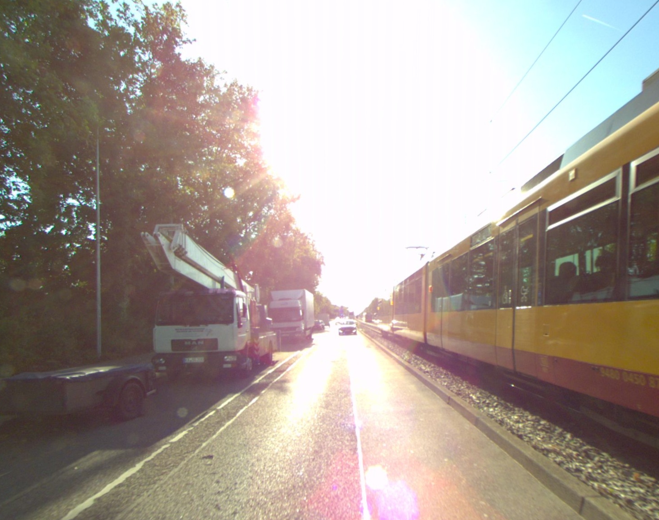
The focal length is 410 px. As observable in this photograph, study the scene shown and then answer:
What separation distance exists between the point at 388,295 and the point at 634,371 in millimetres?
23284

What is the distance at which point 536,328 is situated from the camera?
5.52 m

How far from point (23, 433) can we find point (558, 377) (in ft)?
23.1

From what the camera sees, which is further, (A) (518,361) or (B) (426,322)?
(B) (426,322)

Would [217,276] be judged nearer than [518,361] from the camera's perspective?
No

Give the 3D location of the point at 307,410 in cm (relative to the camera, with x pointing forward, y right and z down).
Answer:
(722, -39, 277)

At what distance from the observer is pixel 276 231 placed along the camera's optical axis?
1627 inches

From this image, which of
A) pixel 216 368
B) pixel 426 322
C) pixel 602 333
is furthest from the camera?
pixel 426 322

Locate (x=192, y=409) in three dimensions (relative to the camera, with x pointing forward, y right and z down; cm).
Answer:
(779, -268, 293)

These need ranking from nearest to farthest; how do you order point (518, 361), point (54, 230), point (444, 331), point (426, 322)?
1. point (518, 361)
2. point (444, 331)
3. point (426, 322)
4. point (54, 230)

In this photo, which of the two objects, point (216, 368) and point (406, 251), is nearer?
point (216, 368)

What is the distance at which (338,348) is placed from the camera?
21.9 metres

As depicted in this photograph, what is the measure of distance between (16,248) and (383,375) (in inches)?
755

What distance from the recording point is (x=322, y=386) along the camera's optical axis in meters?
9.70

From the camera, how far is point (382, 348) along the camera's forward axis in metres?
19.2

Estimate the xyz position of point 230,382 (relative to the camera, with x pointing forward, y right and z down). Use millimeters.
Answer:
(10882, -2690, 3346)

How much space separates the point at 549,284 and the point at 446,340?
17.4ft

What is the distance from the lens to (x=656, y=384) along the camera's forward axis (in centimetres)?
324

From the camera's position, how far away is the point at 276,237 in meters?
48.3

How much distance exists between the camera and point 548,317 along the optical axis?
17.1 feet

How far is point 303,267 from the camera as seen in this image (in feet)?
212

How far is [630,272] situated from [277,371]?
426 inches

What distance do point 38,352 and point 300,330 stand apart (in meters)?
16.0
